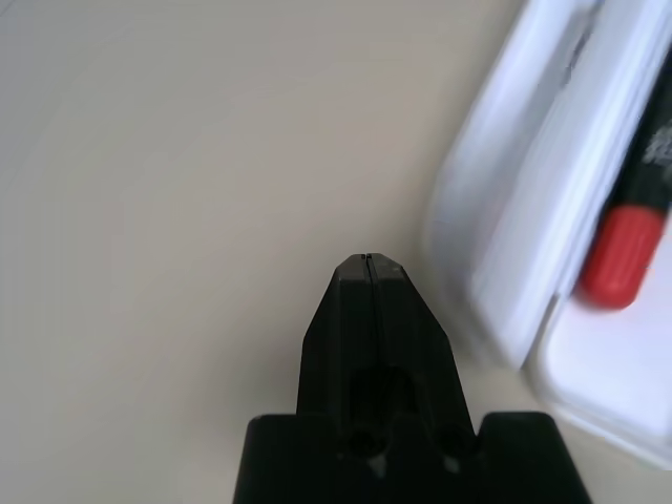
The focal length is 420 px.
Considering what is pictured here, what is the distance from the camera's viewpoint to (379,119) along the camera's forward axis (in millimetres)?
186

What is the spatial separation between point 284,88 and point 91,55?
0.135 metres

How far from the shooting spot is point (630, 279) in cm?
13.0

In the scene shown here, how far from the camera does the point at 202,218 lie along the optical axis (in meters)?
0.188

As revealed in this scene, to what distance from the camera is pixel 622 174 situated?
0.470ft

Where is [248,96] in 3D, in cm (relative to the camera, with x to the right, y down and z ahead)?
(-4.3, -7.8, 20.9)

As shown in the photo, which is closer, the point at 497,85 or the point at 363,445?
the point at 363,445

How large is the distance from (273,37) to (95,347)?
6.91 inches

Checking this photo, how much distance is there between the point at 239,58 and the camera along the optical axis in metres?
0.220

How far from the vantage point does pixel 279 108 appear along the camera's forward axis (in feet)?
0.661

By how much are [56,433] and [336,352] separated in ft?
0.496

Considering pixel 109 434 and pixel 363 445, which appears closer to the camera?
pixel 363 445

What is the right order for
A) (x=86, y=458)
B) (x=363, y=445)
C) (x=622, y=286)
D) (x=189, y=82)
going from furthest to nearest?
(x=189, y=82) → (x=86, y=458) → (x=622, y=286) → (x=363, y=445)

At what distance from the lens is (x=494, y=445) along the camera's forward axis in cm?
5.8

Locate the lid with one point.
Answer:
(525, 210)

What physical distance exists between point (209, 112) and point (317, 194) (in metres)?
0.079

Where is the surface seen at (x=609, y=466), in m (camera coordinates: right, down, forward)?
(0.082, 0.064, 0.122)

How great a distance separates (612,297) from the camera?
0.130 m
